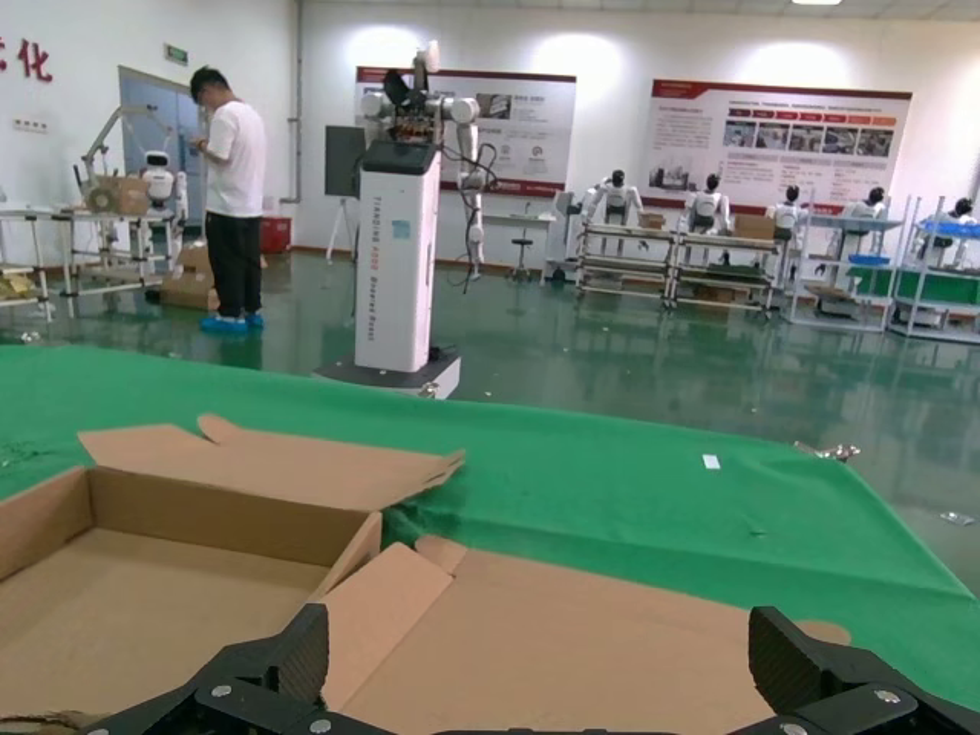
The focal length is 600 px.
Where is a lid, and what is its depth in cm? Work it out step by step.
Location: (342, 475)
Edge pixels: (80, 433), (434, 485)
Size in the image = √((434 - 80)² + (485 - 433)²) = 358 px
Actual size ≈ 31.1 cm
Distance = focal length · actual size / size in the image = 600 · 31.1 / 358 = 52.1 cm
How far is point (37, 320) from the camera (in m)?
4.05
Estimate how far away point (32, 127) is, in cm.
472.8
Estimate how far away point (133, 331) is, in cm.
401.8
